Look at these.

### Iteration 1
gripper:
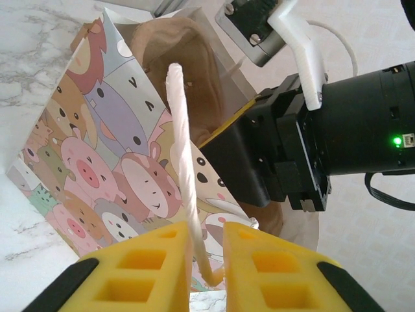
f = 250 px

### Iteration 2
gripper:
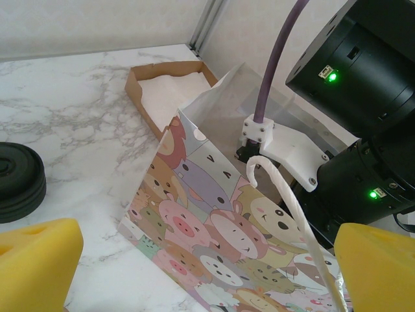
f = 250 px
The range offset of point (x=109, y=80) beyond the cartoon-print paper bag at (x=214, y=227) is 30.1 cm.
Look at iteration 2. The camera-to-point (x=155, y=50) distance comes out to 65.2 cm.
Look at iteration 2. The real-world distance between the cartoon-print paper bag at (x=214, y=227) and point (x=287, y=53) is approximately 54.5 cm.
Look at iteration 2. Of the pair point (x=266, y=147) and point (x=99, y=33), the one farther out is point (x=99, y=33).
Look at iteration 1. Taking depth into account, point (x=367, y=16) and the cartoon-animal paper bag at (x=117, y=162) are 54.1 cm apart.
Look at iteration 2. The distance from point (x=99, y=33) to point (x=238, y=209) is 53.9 cm.
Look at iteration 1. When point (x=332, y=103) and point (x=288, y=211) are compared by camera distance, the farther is point (x=288, y=211).
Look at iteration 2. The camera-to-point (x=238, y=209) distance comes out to 18.9 cm.
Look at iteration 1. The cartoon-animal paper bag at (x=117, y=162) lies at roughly 18.0 cm from the camera.
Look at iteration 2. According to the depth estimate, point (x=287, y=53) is 62.5 cm from the camera.
